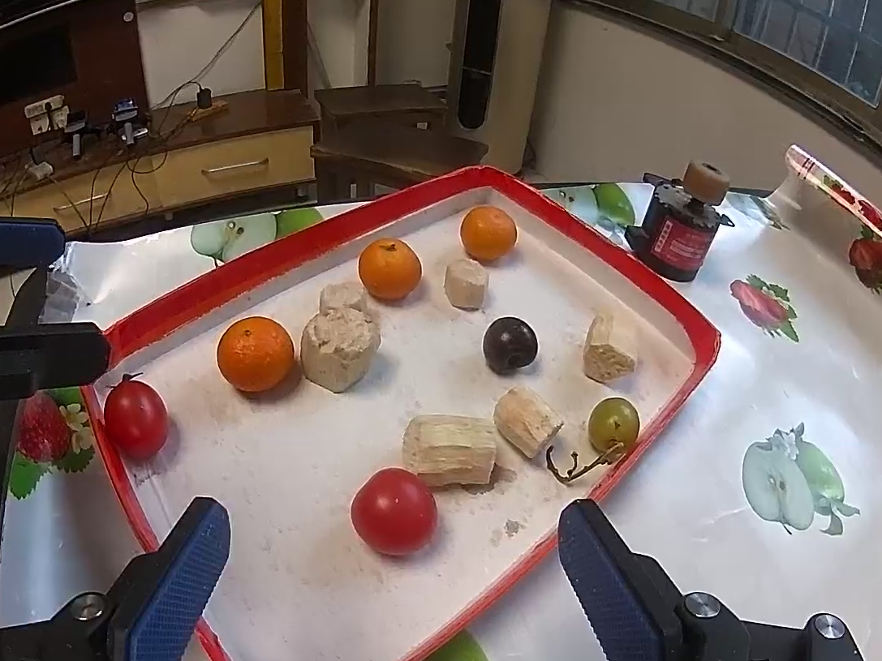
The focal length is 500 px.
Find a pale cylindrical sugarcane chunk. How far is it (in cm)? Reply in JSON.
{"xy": [529, 425], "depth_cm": 20.8}
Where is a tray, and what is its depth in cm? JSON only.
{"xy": [312, 622], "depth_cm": 16.9}
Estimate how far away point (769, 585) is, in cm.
17.5
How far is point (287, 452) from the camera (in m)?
0.22
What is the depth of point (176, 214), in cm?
164.1
